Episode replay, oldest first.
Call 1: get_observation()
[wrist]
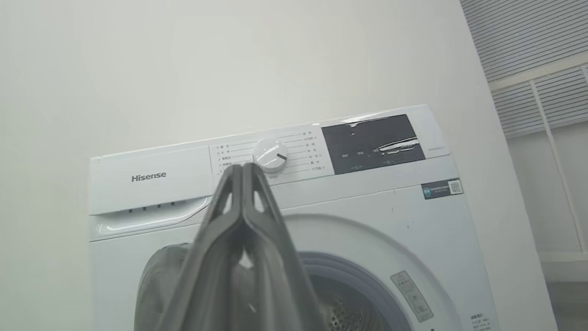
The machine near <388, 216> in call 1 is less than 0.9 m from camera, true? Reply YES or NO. YES.
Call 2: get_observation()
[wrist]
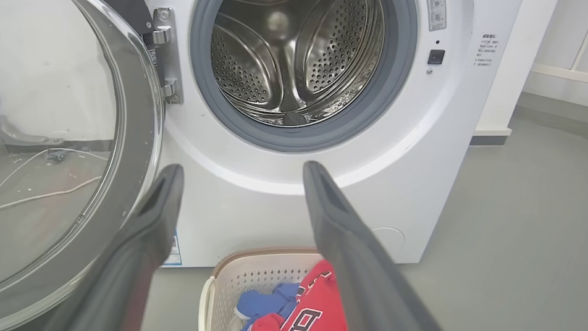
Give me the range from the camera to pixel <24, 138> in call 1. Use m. 0.982 m.
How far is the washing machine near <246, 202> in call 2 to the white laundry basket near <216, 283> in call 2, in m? 0.149 m.
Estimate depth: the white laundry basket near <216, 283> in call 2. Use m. 0.498 m.
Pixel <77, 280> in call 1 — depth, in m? 0.940 m.
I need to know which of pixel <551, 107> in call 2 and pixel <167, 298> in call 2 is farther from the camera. Pixel <551, 107> in call 2.
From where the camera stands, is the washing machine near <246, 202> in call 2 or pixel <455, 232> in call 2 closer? The washing machine near <246, 202> in call 2.
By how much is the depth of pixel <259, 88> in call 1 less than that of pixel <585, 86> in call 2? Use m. 0.327 m.
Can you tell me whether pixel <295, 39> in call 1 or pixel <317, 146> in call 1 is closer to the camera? Pixel <317, 146> in call 1.
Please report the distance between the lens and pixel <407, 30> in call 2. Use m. 0.458 m.
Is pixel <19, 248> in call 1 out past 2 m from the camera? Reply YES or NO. NO.
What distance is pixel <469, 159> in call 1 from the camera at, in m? 1.176 m.
